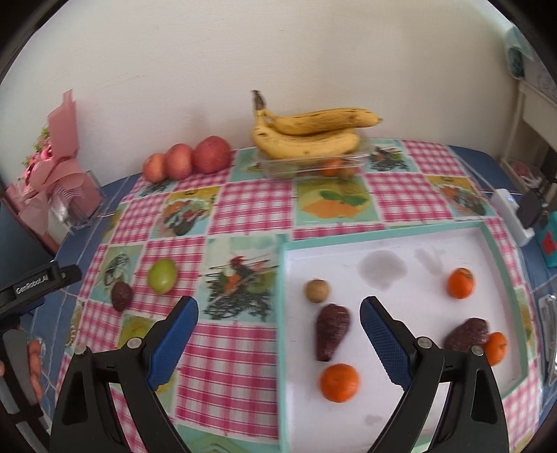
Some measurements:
Q1. How broad is the small round brown fruit at [318, 290]? Give it in inches.
A1. about 1.0 in

Q2. I'd like the distance from the camera to the green fruit at [163, 273]. Give it in inches.
A2. about 9.4 in

Q3. Distance of the green fruit at [163, 273] relative to the small round brown fruit at [318, 290]? Give it in inches.
A3. about 7.3 in

Q4. Quick one: depth of the small round brown fruit at [318, 290]? Give it in inches.
A4. about 7.9 in

